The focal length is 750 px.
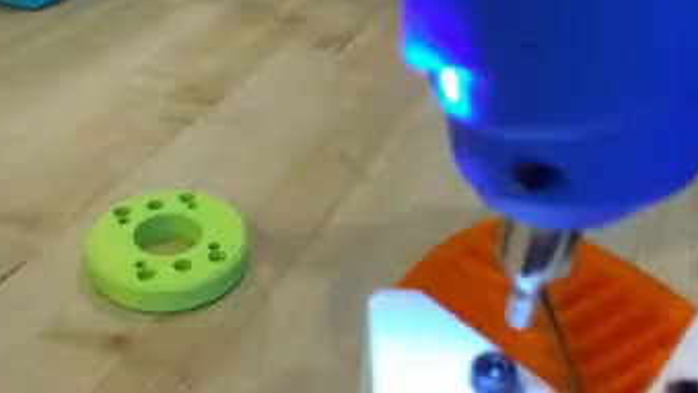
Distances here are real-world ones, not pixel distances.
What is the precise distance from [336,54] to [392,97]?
0.297ft

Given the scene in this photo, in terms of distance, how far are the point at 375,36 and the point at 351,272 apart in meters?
0.337

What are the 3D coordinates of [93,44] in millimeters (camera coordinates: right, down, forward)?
(-223, -133, 651)

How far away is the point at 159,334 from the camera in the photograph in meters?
0.381

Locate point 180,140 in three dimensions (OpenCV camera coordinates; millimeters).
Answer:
(-120, -40, 531)

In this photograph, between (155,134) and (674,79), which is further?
(155,134)

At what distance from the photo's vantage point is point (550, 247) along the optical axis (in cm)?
13.6

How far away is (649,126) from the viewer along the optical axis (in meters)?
0.090

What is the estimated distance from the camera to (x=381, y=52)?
67.5cm

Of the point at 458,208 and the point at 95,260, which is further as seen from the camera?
the point at 458,208

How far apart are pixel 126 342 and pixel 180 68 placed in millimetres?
309

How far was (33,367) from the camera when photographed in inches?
14.10

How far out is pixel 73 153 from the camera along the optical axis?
1.673ft

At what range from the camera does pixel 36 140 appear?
51.9cm

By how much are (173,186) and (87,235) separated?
0.088 m

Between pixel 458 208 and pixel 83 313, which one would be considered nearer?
pixel 83 313

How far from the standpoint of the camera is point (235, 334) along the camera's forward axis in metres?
0.384

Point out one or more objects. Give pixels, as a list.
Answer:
- screw (495, 377)
